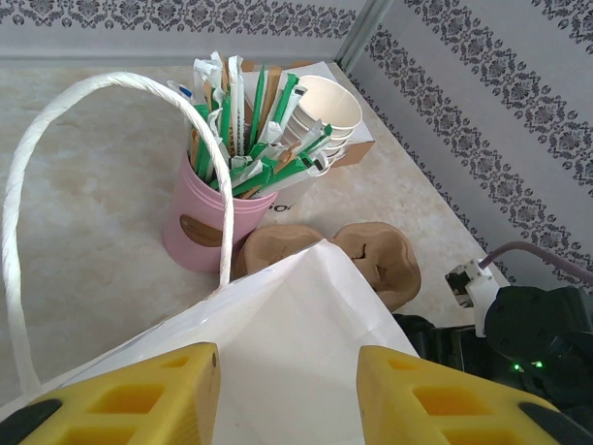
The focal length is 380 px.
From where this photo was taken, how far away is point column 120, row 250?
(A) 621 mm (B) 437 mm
B

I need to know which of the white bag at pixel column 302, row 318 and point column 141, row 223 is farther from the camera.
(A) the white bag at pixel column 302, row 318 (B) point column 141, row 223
B

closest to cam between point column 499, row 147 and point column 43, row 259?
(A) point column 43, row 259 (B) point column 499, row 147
A

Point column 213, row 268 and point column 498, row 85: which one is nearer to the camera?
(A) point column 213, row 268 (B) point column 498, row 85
A

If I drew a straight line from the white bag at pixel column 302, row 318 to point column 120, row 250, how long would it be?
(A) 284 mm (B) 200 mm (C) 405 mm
A

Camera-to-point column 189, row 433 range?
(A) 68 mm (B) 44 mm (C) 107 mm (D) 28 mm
A

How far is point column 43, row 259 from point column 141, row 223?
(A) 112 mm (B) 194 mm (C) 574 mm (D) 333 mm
A

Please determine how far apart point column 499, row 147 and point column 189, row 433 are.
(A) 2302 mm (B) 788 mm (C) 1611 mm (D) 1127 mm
B

